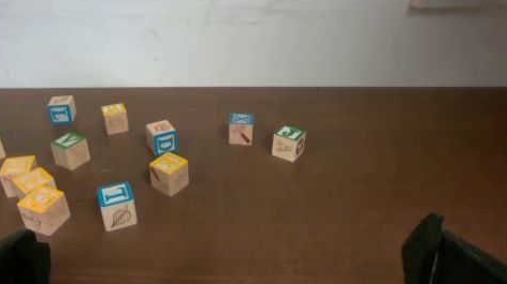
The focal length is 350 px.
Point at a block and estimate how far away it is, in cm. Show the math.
Pixel: (43, 206)
Edges: (25, 225), (64, 195)
Size in the image = √((64 - 25)² + (225 - 195)²) = 49 px
True size ≈ 4.4 cm
Depth = focal length · true size / size in the image = 350 · 4.4 / 49 = 31.4 cm
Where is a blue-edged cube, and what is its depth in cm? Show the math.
Pixel: (162, 135)
Edges: (148, 141), (176, 134)
Size in the image = √((176 - 148)² + (141 - 134)²) = 29 px
True size ≈ 3.6 cm
Depth = focal length · true size / size in the image = 350 · 3.6 / 29 = 43.4 cm
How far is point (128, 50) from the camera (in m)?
0.596
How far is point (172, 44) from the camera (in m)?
0.591
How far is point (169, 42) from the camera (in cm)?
59.0
